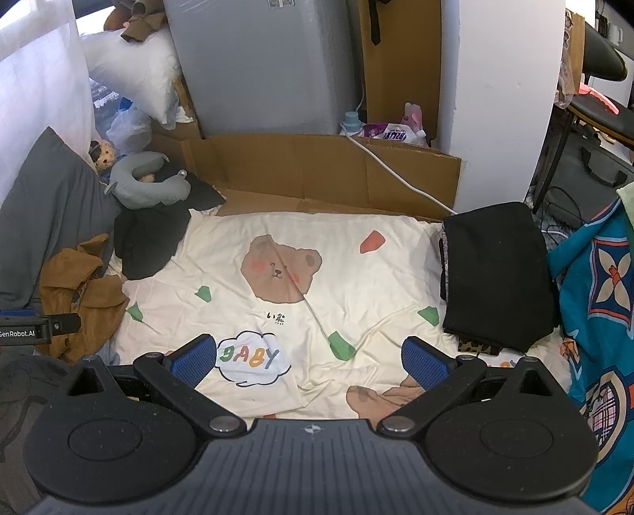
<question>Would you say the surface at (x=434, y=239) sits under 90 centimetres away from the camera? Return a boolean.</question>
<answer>True</answer>
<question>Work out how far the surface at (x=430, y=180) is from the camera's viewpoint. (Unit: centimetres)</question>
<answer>67.5 centimetres</answer>
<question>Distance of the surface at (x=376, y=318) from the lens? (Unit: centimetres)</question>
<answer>61.5 centimetres</answer>
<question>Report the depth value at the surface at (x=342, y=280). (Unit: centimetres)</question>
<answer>68.6 centimetres</answer>
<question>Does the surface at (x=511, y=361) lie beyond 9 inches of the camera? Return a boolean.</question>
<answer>True</answer>
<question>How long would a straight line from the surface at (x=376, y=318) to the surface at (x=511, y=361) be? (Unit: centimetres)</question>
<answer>30.9 centimetres</answer>
